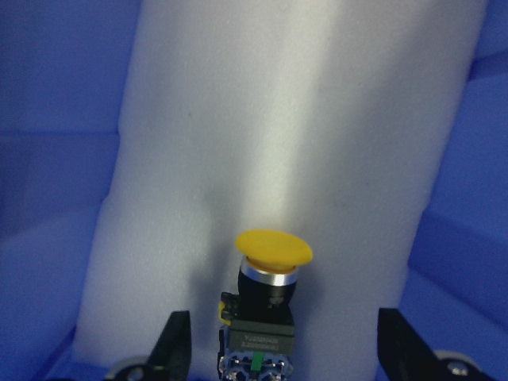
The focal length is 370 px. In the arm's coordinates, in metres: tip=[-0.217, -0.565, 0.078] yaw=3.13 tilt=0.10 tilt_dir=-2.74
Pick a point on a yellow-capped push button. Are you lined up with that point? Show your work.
Yellow-capped push button: at (270, 294)
Spot straight below the gripper: (276, 305)
Offset right in the image ≈ -0.002 m
Offset up in the image ≈ 0.007 m
Image right, in the arm's axes = (cos(yaw), sin(yaw)) = (cos(3.13), sin(3.13)) = (-1.000, 0.012)
Image up, in the arm's axes = (-sin(yaw), cos(yaw)) = (-0.012, -1.000)
Move = offset right × image right + offset up × image up = -0.002 × (-1.000, 0.012) + 0.007 × (-0.012, -1.000) = (0.002, -0.007) m
New position = tip + move = (-0.217, -0.565) + (0.002, -0.007) = (-0.215, -0.572) m
Distance to move = √(0.002² + (-0.007)²) = 0.007 m
Lined up (within 0.02 m)? 0.007 < 0.02, so yes
